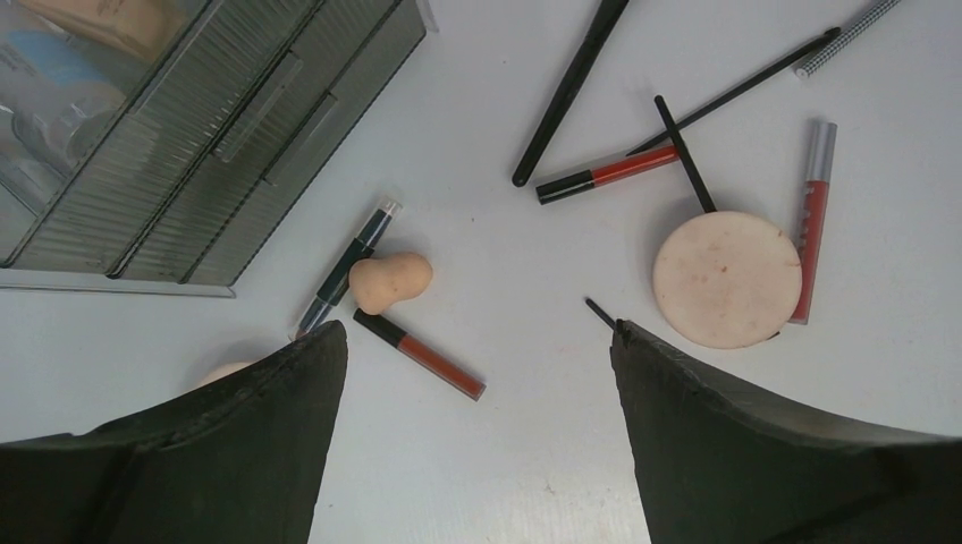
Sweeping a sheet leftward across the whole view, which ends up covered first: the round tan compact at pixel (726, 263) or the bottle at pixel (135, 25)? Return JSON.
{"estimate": "the round tan compact"}
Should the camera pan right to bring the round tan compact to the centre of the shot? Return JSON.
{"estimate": "yes"}
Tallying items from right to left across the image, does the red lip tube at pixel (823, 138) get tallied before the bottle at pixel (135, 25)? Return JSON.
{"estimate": "yes"}
